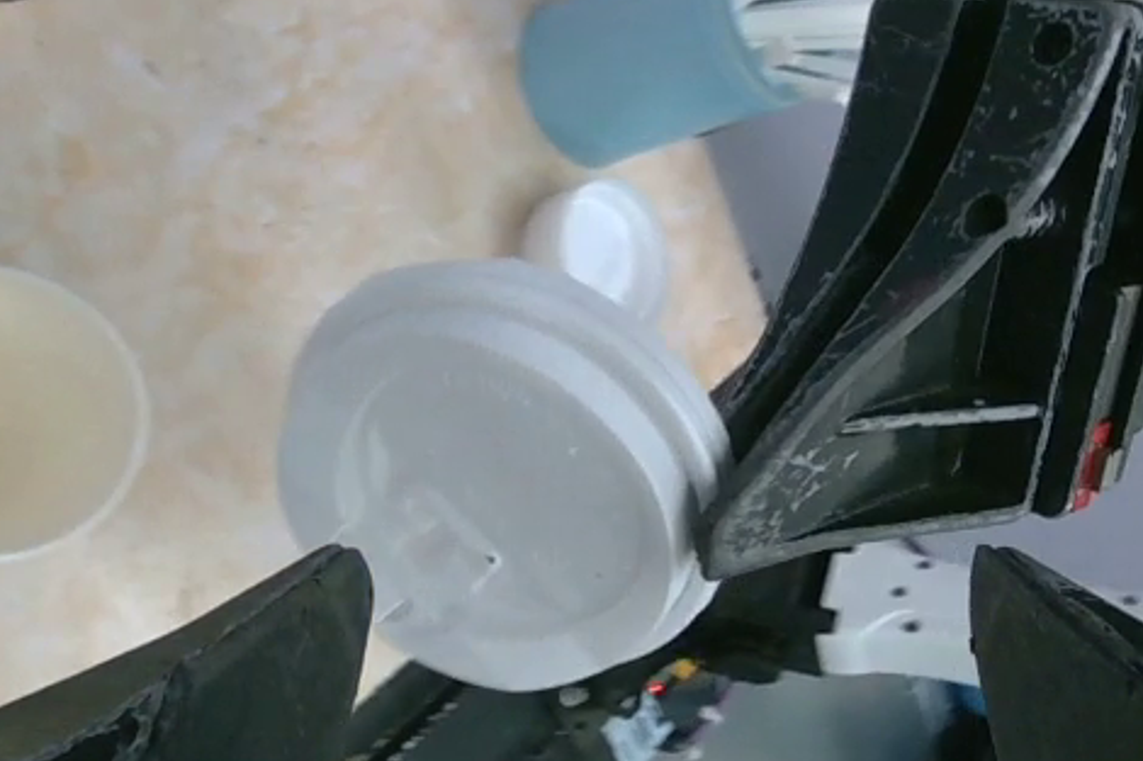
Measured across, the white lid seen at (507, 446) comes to 0.079 meters.
